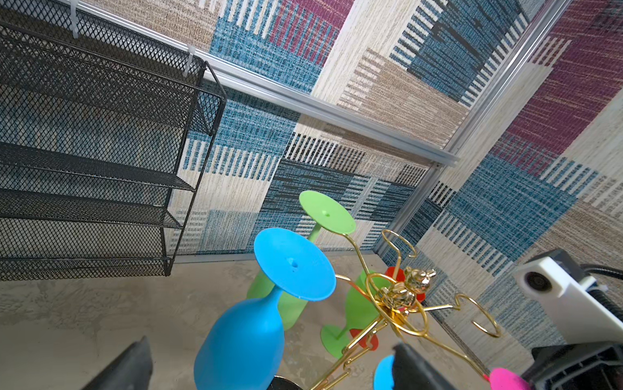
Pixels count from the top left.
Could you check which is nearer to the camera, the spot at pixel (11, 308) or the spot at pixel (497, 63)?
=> the spot at pixel (11, 308)
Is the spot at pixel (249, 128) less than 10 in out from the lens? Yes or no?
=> No
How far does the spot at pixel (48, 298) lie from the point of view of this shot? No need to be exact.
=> Roughly 14 in.
